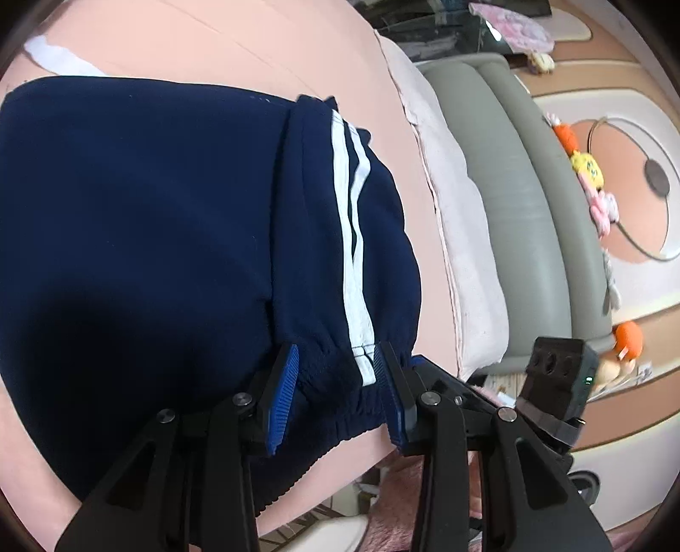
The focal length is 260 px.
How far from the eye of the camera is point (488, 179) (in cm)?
92.7

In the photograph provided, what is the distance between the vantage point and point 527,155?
2.750 ft

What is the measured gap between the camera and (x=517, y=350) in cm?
81.0

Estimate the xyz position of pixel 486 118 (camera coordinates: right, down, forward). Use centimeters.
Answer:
(71.6, -77.9, 92.9)

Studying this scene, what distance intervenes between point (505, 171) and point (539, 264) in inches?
16.56

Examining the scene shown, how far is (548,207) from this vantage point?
2.612 feet

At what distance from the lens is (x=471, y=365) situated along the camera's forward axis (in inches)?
20.63

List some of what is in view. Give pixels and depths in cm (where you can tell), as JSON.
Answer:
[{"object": "pink bed", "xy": [264, 47]}, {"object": "grey padded bed rail", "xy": [523, 191], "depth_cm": 85.0}]

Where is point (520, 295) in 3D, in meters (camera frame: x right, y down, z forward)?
(0.697, 0.052, 0.823)

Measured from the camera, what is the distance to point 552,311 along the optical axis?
75.3cm

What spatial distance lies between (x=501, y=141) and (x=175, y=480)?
135.3 centimetres

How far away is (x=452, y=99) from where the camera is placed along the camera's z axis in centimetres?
101.7

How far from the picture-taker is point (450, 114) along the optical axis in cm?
102.3
